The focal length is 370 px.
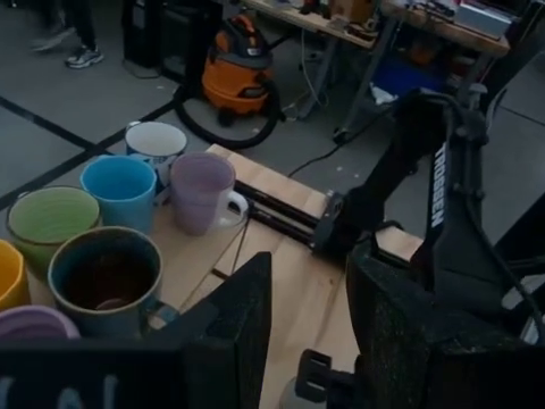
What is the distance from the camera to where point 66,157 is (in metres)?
2.024

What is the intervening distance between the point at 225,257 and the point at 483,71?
245.2 centimetres

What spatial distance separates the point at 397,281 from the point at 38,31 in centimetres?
374.0

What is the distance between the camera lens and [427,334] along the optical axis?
6.1 cm

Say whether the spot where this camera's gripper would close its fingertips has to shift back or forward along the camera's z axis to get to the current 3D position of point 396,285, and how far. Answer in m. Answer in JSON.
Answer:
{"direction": "back", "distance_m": 0.028}

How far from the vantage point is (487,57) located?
7.225 feet

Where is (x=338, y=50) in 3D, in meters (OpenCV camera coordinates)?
(0.547, -1.265, 3.017)

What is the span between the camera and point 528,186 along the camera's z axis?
2.991 meters

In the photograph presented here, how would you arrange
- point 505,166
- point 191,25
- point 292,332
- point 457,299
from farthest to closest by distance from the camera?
point 505,166 > point 191,25 > point 292,332 > point 457,299

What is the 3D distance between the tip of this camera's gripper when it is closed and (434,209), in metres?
0.296

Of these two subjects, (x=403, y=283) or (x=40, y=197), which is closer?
(x=403, y=283)

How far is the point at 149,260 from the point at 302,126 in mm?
2545

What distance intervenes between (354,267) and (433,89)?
9.536 feet

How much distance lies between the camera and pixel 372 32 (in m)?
2.517

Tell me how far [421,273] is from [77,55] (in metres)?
3.237

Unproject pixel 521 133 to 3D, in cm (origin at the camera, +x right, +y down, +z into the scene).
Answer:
(264.0, -75.2, 380.6)

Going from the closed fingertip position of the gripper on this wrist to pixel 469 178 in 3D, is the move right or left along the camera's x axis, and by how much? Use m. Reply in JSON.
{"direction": "right", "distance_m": 0.182}

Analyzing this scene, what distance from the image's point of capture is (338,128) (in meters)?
2.802

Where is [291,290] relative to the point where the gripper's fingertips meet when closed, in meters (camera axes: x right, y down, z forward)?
(0.023, 0.142, 0.585)

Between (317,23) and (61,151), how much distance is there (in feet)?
6.075

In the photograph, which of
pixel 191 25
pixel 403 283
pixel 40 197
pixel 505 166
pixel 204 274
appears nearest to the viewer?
pixel 403 283

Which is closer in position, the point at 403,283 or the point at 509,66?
the point at 403,283

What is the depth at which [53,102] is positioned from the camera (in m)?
2.354

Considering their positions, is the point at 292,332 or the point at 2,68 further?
the point at 2,68

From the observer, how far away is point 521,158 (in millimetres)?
3366

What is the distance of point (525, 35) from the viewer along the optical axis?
8.009 feet

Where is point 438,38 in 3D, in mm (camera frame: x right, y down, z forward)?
(1132, -1132, 2468)
